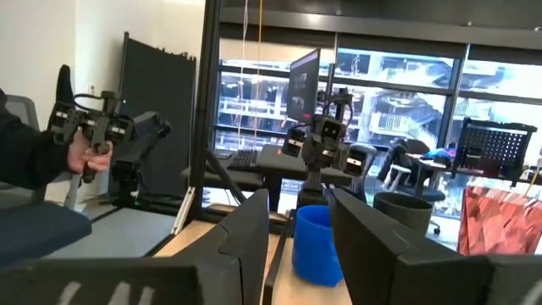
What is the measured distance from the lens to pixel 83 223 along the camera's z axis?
4.569 ft

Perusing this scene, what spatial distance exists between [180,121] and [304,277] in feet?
11.18

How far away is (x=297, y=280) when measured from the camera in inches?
15.21

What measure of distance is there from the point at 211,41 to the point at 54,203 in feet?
4.83

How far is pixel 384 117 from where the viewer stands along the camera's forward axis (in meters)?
4.07

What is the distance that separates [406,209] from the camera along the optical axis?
0.35 metres

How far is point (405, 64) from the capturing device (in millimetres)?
3924

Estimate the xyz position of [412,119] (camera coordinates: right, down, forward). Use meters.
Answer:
(1.986, -0.487, 4.013)

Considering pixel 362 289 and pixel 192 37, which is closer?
pixel 362 289

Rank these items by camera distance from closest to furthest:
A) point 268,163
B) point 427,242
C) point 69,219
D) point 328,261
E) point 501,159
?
point 427,242 → point 328,261 → point 268,163 → point 69,219 → point 501,159

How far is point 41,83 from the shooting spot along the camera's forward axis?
2.43 meters

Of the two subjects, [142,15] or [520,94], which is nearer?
[142,15]

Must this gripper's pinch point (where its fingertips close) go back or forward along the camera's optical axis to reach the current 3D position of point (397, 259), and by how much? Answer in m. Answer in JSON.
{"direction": "back", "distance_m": 0.051}

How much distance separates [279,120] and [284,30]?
1333mm

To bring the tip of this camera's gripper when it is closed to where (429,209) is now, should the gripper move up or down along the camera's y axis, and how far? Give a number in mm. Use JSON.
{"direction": "down", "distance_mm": 54}

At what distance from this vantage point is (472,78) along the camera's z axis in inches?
150.23

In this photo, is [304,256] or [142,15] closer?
[304,256]

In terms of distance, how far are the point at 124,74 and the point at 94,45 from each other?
15.95 inches

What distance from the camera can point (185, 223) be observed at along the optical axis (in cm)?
86.9

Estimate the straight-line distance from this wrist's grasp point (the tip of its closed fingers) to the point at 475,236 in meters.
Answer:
0.37

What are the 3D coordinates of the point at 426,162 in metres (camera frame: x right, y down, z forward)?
(1.435, 0.087, 2.620)

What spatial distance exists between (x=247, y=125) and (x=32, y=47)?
100.38 inches

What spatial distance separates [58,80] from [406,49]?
4.15 m

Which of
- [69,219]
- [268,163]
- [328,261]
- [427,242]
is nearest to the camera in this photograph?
[427,242]

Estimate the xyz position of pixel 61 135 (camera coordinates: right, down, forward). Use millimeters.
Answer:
(-483, -39, 612)

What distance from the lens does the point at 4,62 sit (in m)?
2.29

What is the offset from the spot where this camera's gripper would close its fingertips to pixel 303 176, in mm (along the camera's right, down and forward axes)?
(108, 83, 1091)
